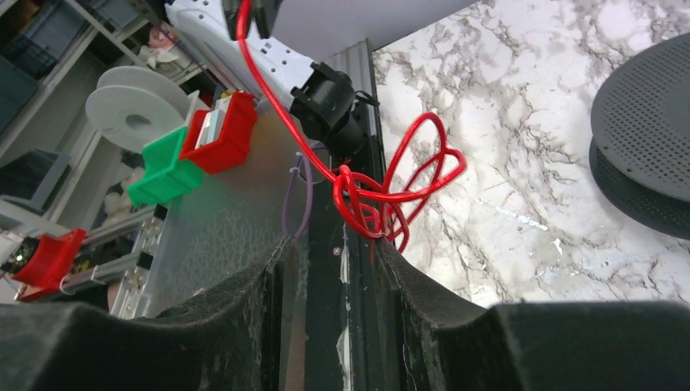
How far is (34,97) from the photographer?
5.660 ft

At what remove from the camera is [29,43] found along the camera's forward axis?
1.810 m

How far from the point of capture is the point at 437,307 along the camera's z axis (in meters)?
0.073

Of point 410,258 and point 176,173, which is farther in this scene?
point 176,173

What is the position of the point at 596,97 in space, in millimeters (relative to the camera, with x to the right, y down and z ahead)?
(253, -101, 353)

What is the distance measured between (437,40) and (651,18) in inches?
11.70

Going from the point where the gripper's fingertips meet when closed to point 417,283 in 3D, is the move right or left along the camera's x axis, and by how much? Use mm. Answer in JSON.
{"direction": "right", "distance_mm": 23}

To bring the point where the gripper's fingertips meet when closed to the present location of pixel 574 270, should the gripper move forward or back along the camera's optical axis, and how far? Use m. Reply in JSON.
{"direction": "forward", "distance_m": 0.194}

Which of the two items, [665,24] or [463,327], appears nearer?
[463,327]

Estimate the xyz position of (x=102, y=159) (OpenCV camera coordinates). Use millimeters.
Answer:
(-1638, -258, 2345)

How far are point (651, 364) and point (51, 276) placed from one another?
3.380 feet

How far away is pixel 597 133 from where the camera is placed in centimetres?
33.3

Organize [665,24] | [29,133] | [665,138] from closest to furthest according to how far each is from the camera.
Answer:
[665,138] → [665,24] → [29,133]

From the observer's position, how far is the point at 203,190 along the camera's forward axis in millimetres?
745

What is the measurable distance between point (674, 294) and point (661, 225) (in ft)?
0.210

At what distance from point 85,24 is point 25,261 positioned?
1.994 m

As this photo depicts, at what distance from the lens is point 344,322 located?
1.415ft

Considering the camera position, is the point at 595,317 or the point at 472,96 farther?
the point at 472,96

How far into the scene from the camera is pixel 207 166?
0.733 meters

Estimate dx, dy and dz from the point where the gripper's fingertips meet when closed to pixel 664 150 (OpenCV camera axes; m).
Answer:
(0.276, -0.059, 0.149)

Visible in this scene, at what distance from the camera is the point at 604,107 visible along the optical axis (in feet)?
1.130

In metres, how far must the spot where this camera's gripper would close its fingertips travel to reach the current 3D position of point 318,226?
0.387

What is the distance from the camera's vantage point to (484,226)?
1.349 feet

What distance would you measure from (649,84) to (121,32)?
8.374 ft

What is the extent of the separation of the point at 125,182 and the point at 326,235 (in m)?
2.171

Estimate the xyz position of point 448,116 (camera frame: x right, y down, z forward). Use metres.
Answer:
(0.152, -0.122, 0.526)

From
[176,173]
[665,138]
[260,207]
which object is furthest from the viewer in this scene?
[176,173]
